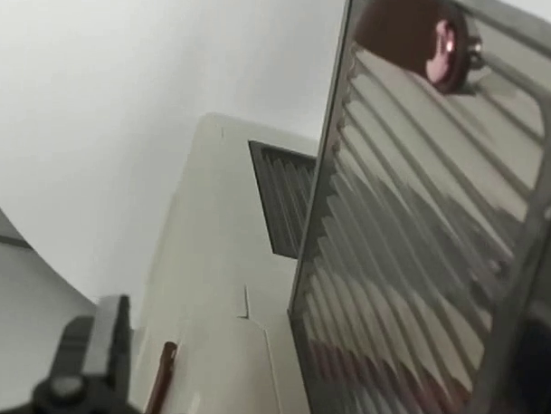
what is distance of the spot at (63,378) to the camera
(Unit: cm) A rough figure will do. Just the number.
11
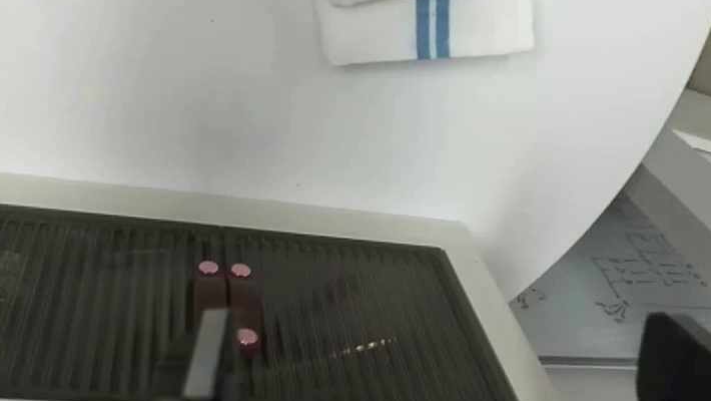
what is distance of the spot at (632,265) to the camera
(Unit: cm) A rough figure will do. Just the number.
125
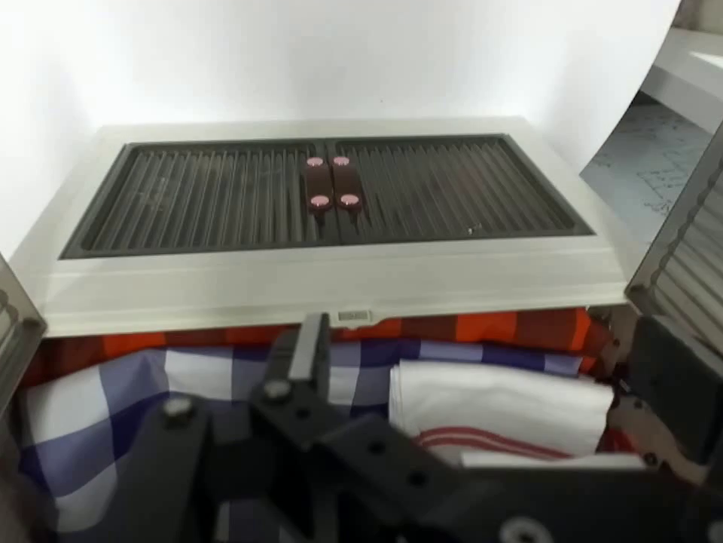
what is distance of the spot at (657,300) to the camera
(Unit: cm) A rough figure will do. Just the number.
35
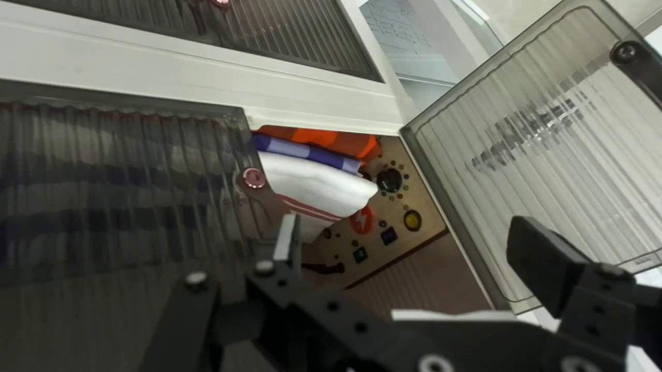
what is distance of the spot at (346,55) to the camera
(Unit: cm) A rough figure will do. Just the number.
42
